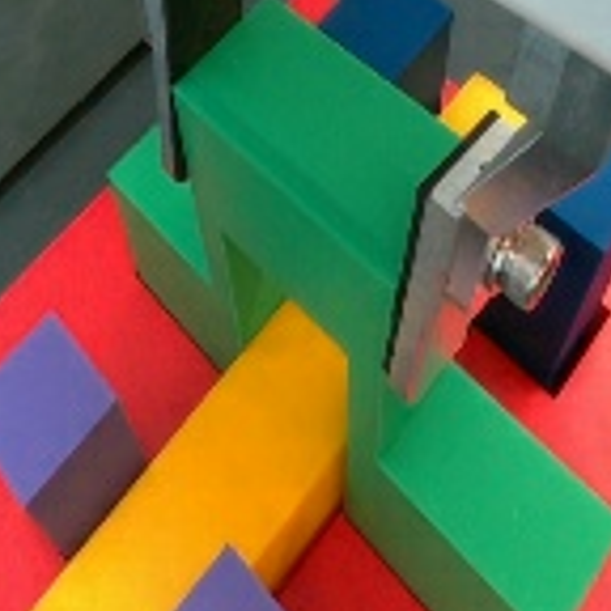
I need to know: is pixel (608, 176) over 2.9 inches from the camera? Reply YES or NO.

YES

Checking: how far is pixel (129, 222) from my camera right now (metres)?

approximately 0.228 metres

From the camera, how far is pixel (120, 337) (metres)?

approximately 0.233 metres

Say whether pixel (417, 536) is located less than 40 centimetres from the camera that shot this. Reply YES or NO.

YES

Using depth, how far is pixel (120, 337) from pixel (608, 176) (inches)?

approximately 6.2 inches

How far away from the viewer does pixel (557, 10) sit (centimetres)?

approximately 6.9 centimetres

